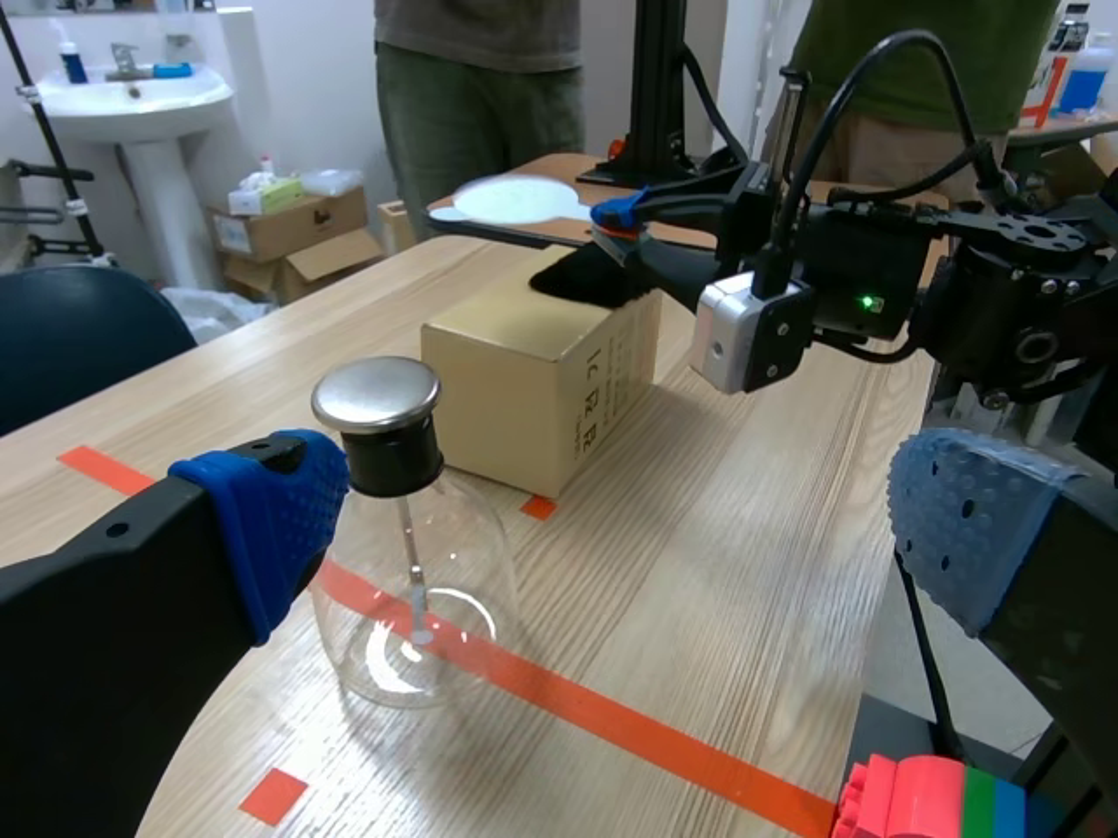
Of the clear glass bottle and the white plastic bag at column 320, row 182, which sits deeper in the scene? white plastic bag
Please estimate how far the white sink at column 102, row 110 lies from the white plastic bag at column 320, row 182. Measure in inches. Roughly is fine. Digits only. 24
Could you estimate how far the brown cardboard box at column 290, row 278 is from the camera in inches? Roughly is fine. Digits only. 86
